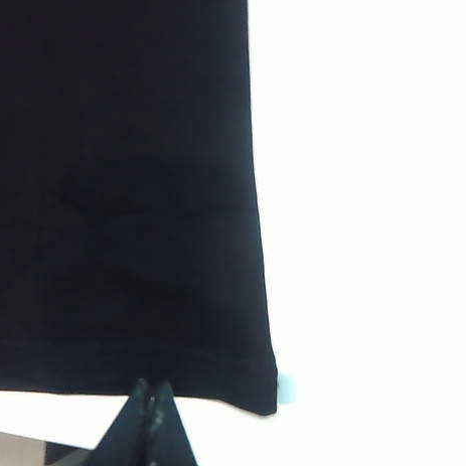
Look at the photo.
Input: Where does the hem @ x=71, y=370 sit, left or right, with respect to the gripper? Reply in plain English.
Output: The hem @ x=71, y=370? left.
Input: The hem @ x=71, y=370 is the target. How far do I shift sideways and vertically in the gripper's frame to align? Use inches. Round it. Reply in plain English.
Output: Shift 2 inches to the left and 4 inches down.
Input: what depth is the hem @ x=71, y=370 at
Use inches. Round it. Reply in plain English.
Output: About 9 inches.
